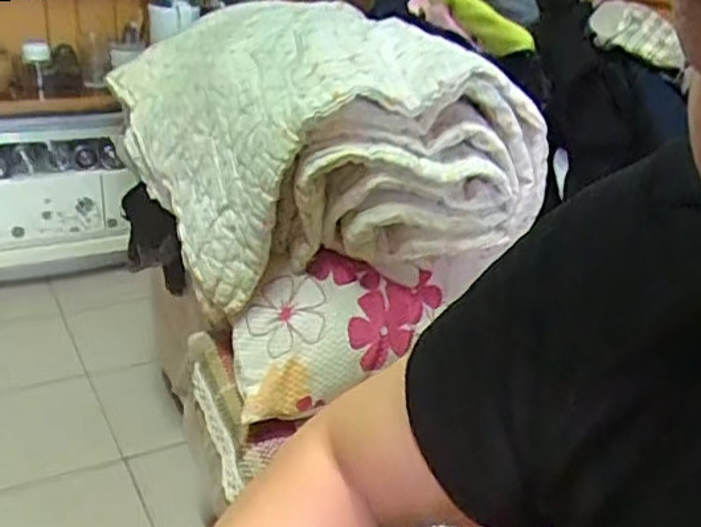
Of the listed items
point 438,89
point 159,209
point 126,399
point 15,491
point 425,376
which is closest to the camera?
point 425,376

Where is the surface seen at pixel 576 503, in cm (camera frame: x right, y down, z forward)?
(8.7, 9.2, 28.5)

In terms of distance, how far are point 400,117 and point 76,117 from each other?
1.177 meters

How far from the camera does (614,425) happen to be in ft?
0.891

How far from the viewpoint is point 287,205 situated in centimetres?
86.4

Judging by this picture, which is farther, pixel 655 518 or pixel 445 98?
pixel 445 98

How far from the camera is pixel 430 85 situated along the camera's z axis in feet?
2.839

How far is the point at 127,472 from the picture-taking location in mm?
1404

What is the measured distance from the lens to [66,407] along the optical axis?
56.74 inches

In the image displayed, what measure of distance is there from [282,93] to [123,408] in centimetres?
95.4

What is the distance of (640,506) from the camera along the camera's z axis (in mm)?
262

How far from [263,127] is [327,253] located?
0.169 meters

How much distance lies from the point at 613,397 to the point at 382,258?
0.629 m

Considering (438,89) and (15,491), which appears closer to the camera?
(438,89)

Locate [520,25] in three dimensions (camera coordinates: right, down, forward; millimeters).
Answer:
(251, -350, 1094)

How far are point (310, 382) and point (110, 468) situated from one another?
0.732m

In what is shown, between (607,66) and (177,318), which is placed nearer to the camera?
(607,66)

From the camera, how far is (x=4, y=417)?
1.389 meters

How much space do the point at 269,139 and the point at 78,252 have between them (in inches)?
50.40

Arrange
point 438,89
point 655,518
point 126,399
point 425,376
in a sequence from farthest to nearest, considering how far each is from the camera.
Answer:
point 126,399 → point 438,89 → point 425,376 → point 655,518

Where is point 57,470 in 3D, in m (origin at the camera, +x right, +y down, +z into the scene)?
(-0.554, 0.391, 1.390)

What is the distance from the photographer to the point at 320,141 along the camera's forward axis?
32.67 inches

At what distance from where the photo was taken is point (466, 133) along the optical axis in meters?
0.879
